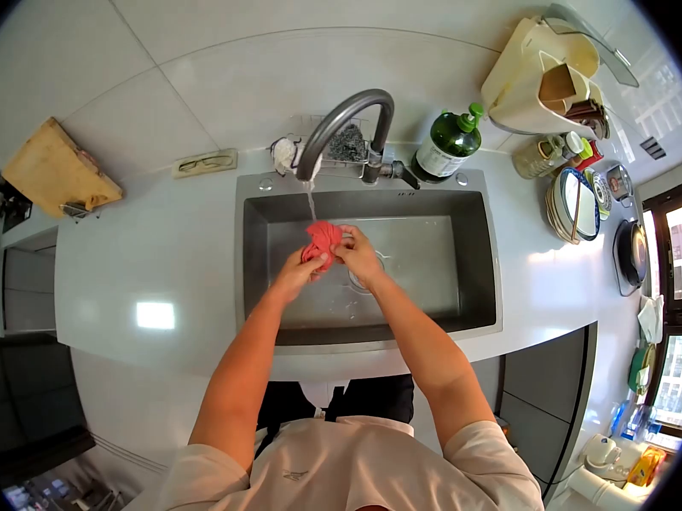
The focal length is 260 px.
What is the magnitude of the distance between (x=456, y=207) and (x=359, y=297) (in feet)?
1.344

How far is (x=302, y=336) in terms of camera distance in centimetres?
74.0

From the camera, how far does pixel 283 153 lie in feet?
1.583

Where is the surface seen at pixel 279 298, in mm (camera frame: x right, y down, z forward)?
(-116, 82, 483)

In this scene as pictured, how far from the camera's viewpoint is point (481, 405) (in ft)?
0.959

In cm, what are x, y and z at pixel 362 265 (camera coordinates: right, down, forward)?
(4.3, 1.9, 51.5)

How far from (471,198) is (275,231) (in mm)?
602

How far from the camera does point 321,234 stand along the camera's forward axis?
0.561 metres

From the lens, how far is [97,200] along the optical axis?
507 millimetres

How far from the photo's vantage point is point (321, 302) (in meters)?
0.774

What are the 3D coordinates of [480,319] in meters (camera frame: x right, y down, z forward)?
(0.369, 0.167, 0.604)

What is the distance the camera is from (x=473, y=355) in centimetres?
119.6

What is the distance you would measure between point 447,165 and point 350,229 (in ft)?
0.865

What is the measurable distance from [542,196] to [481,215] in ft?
0.883

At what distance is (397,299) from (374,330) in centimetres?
32.4

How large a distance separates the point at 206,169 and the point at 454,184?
64.9 cm

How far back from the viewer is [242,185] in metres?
0.610

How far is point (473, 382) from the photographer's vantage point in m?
0.330
